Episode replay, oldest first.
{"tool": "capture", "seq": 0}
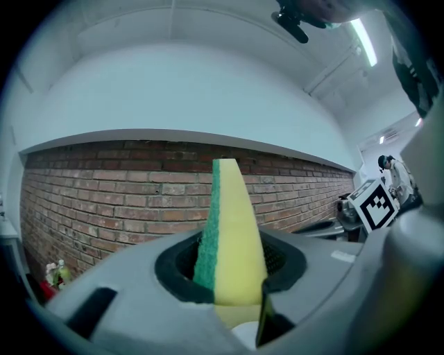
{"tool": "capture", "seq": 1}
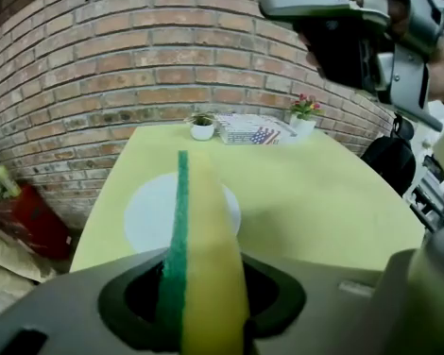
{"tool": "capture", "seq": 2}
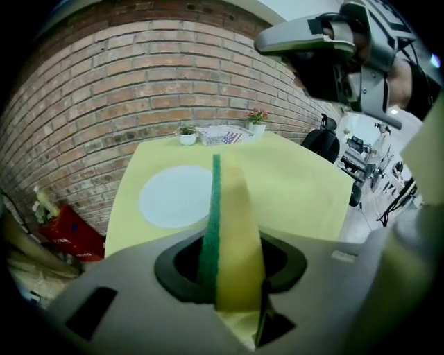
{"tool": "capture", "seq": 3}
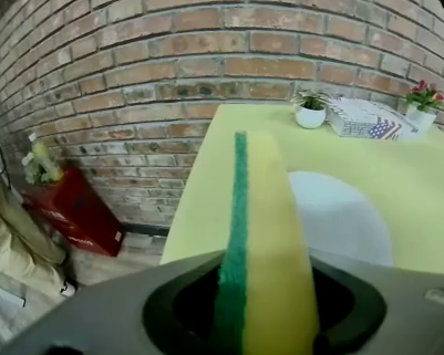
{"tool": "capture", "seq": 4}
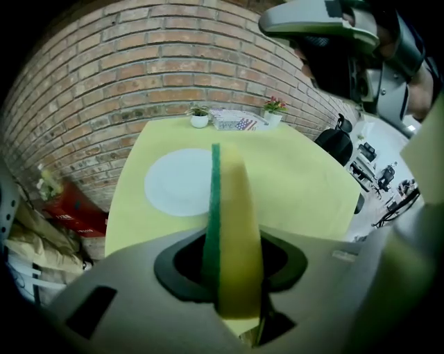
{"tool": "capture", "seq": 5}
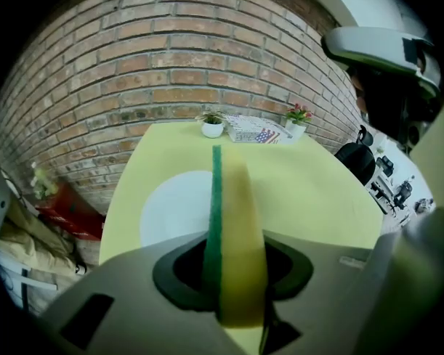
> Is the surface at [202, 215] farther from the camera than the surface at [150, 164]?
No
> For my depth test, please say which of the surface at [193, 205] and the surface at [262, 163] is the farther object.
The surface at [262, 163]
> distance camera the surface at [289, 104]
42.1 cm
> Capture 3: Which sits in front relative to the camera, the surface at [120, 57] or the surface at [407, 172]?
The surface at [407, 172]
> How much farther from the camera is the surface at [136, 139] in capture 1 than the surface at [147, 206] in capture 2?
19.7 cm
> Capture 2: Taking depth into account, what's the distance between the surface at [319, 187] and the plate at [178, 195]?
36.3 cm
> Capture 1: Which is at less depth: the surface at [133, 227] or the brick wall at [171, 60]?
The surface at [133, 227]
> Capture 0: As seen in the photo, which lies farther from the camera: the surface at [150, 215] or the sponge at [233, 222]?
The surface at [150, 215]
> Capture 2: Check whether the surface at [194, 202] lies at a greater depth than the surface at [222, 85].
No
